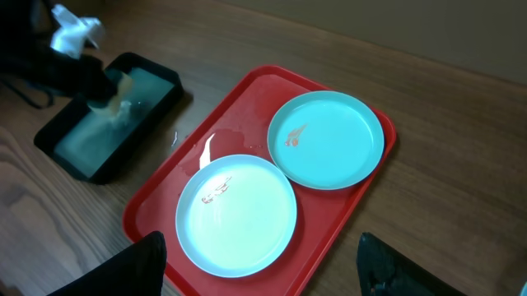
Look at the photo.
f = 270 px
the plate at column 236, row 204 left or right of hand ... left
the red tray at column 239, row 120 left/right from fingers ... left 44 millimetres
fingertip plane to the red tray at column 239, row 120 ... 402 millimetres
